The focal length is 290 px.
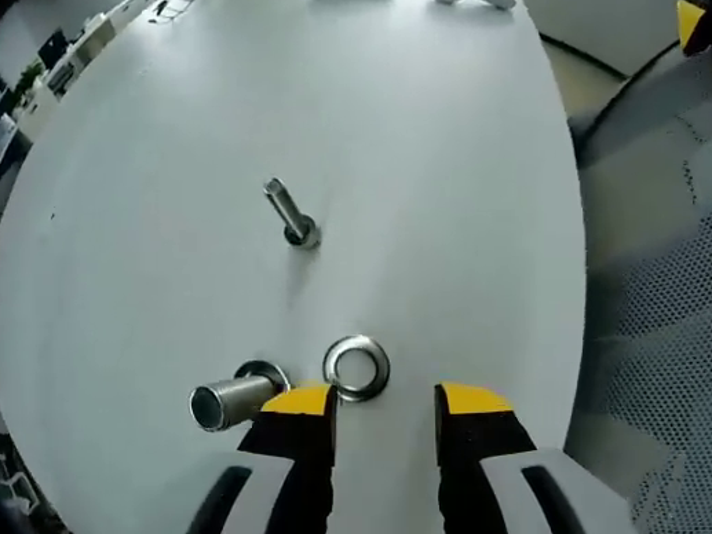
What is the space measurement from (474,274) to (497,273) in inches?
0.61

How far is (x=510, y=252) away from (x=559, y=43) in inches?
97.49

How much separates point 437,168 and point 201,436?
9.46 inches

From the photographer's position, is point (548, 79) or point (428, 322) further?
point (548, 79)

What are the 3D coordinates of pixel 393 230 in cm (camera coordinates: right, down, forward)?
(2.2, -2.2, 17.4)

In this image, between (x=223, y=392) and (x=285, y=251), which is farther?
(x=285, y=251)

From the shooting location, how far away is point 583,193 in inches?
6.84

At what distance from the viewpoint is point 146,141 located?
228 mm

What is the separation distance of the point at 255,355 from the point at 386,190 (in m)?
0.131

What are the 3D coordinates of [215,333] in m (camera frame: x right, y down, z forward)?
(-0.089, 0.042, 0.165)

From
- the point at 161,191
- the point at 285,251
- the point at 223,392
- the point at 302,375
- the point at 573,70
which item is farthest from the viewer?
the point at 573,70

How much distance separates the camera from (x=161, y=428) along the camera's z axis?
0.150 metres

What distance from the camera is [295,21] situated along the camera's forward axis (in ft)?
0.881

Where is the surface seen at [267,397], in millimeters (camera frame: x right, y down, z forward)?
(-44, 64, 128)

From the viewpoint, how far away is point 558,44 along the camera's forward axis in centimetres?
129.1

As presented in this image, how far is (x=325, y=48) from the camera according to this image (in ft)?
0.781

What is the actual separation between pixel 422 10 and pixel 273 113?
257 mm

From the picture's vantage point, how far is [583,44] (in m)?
1.144

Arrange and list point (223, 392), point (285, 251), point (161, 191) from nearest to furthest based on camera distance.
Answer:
point (223, 392) → point (285, 251) → point (161, 191)

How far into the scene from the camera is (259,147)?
0.665 feet

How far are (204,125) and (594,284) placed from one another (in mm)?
348

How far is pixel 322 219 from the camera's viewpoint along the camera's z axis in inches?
7.08

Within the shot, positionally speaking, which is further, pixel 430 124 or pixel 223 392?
pixel 430 124
